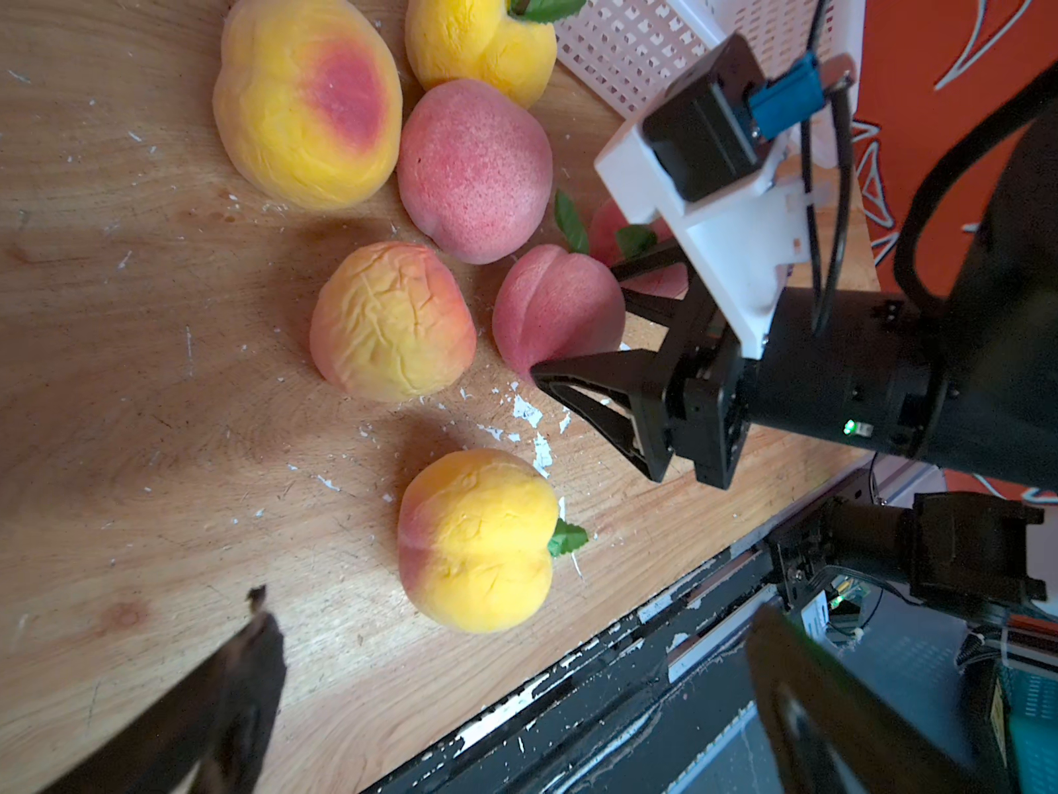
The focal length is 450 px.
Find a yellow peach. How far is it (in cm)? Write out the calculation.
Pixel: (390, 332)
Edges: (310, 349), (462, 298)
Size in pixels = √((462 - 310)² + (349 - 298)²) = 160 px
Physical size ≈ 6.9 cm
Depth = focal length × physical size / size in pixels = 450 × 6.9 / 160 = 19.4 cm
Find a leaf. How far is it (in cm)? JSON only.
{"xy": [567, 541], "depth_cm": 22.4}
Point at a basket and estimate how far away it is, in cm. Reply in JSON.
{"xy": [628, 45], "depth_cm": 27.5}
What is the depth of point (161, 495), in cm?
18.8
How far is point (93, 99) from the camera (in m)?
0.188
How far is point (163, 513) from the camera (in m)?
0.188
